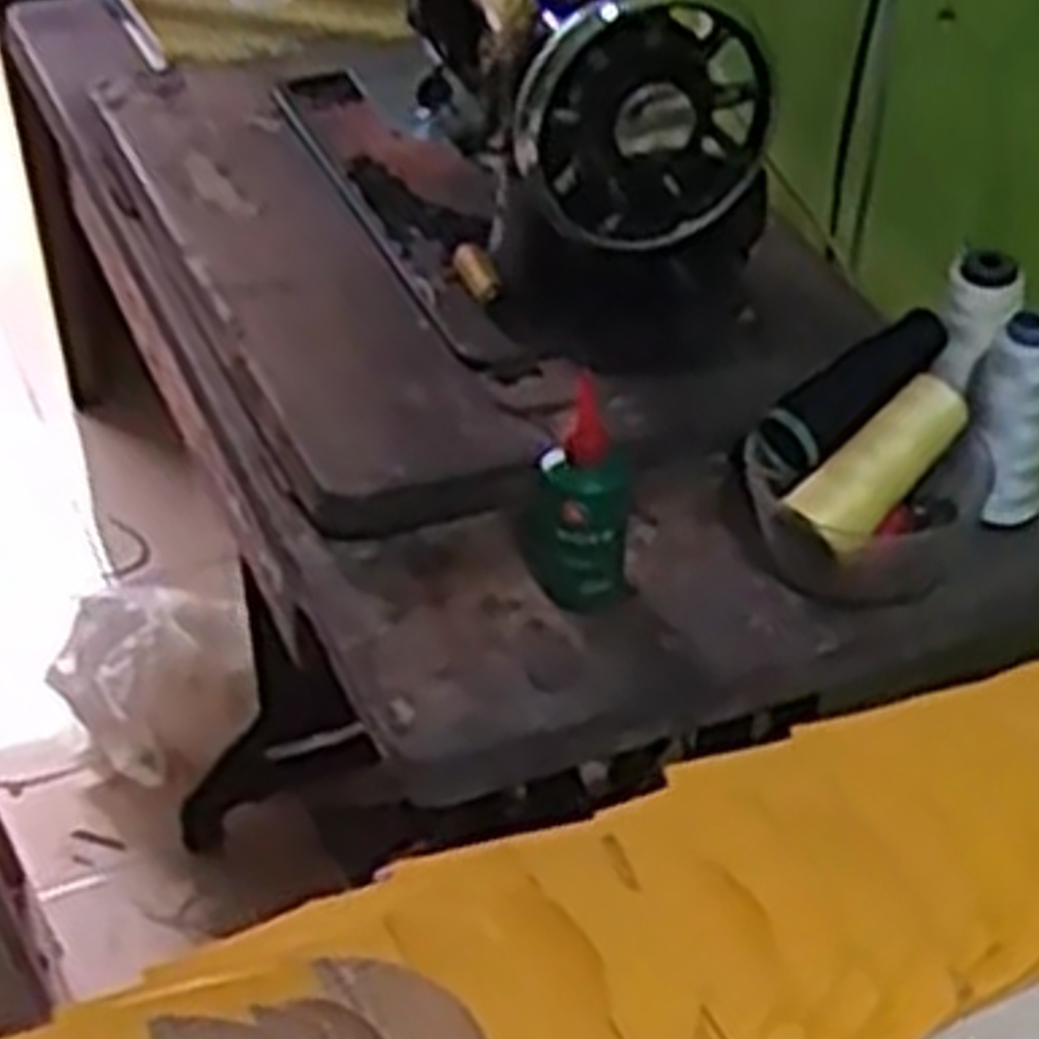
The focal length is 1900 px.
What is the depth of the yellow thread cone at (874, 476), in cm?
93.0
